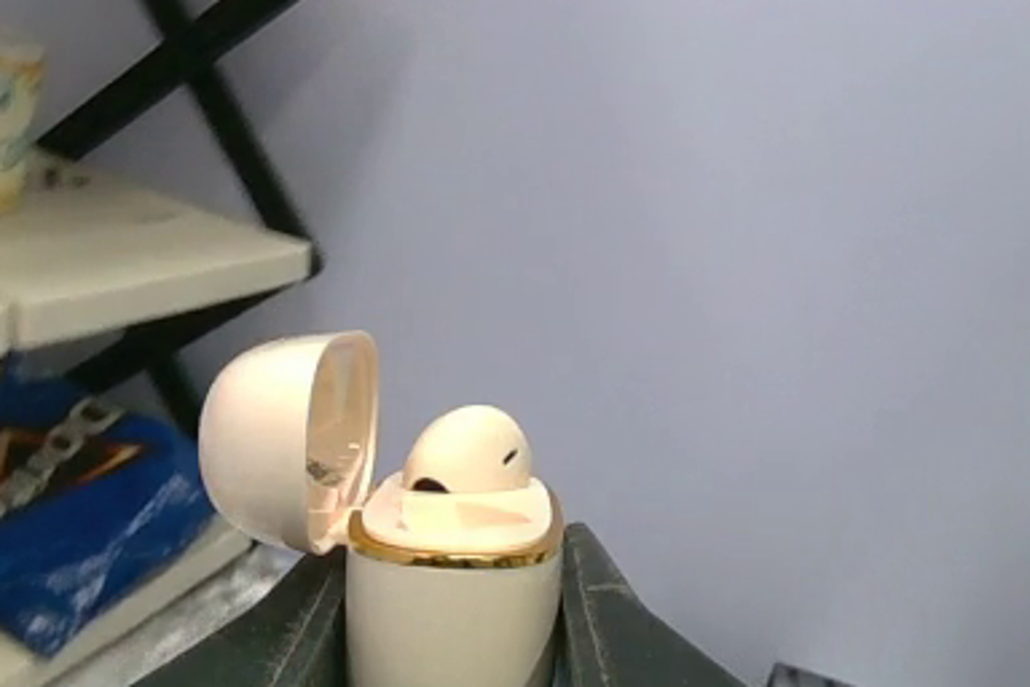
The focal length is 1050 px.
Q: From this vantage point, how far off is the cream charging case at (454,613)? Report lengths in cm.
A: 11 centimetres
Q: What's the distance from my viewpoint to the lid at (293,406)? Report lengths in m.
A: 0.13 metres
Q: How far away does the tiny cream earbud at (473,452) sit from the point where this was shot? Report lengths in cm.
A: 13 centimetres
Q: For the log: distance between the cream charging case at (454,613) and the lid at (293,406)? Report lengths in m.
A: 0.03 metres
